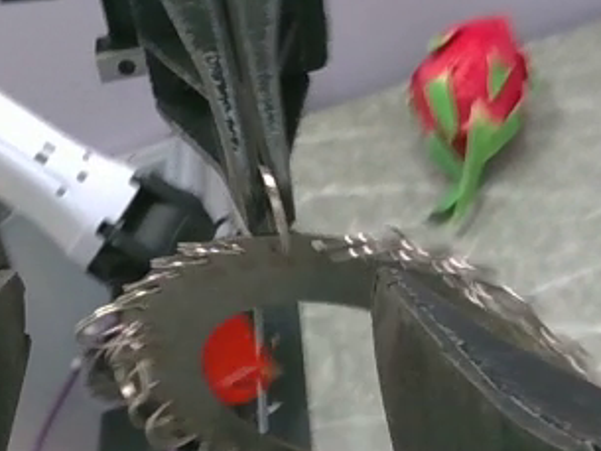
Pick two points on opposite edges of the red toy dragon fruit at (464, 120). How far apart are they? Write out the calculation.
Real span ≈ 7.8 cm
Opposite edges: (423, 128), (521, 109)
Apparent span = sqrt((521 - 423)^2 + (128 - 109)^2) = 100 px
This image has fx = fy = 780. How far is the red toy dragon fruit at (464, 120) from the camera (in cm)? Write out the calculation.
Distance = focal length * real span / apparent span = 780 * 7.8 / 100 = 60.8 cm
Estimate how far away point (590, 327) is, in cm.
50.8
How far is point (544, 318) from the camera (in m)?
0.526
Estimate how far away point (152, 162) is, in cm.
85.3
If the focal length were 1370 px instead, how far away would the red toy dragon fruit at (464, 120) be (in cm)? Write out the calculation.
Distance = focal length * real span / apparent span = 1370 * 7.8 / 100 = 106.9 cm
